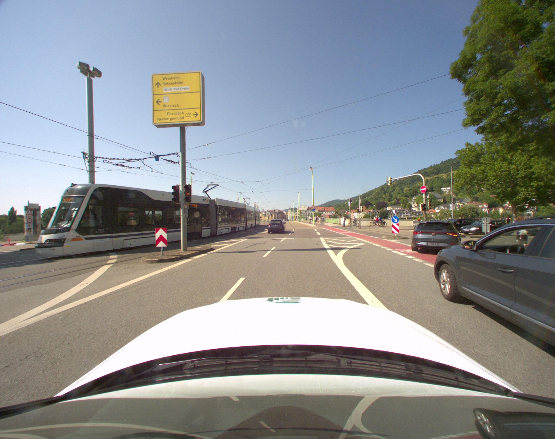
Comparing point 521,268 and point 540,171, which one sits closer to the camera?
point 521,268

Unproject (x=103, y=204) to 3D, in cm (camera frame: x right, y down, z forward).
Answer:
(-919, -70, 1073)

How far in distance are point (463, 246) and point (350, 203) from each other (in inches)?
1180

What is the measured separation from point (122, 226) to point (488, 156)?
1831 inches

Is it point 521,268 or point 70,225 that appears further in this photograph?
point 70,225

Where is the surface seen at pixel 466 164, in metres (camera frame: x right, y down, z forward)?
(32.10, -9.14, 36.02)

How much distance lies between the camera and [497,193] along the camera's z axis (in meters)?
32.5

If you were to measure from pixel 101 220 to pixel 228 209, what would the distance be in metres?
12.0

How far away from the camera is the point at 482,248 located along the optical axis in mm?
3093

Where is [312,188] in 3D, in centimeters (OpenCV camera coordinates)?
(579, -543, 3877)

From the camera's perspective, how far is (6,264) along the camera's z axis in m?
8.54

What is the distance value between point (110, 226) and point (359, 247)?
13202 mm

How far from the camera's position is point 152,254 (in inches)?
379

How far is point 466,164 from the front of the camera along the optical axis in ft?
119

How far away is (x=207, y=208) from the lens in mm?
17933

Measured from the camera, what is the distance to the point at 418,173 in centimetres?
1753

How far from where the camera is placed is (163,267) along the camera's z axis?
683 cm

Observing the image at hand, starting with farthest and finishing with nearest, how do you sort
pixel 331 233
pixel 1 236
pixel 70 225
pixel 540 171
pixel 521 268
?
pixel 1 236 → pixel 540 171 → pixel 331 233 → pixel 70 225 → pixel 521 268

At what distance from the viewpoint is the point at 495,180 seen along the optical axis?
29.9 meters

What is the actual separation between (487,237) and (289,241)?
1152 centimetres

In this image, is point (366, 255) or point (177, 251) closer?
point (366, 255)

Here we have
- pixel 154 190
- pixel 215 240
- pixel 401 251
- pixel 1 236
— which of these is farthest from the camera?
pixel 1 236

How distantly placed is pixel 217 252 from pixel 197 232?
806 cm
